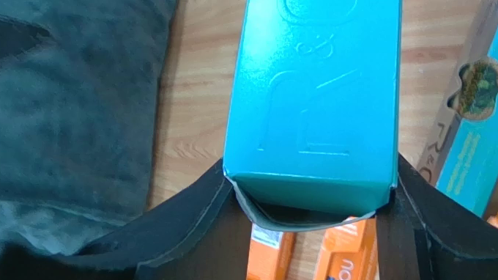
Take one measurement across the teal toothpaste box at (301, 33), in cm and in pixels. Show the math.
Actual size: about 3.9 cm
Edge pixels: (242, 32), (400, 37)
Size in pixels = sqrt((400 - 242)^2 + (37 - 32)^2) = 158 px
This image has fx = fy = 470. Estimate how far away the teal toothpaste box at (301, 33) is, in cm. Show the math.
Distance = focal length * actual size / size in pixels = 470 * 3.9 / 158 = 11.6 cm
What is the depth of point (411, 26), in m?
0.450
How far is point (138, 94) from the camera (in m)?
0.606
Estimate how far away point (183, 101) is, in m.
0.623
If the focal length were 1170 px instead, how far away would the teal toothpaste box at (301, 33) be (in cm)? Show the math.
Distance = focal length * actual size / size in pixels = 1170 * 3.9 / 158 = 28.9 cm
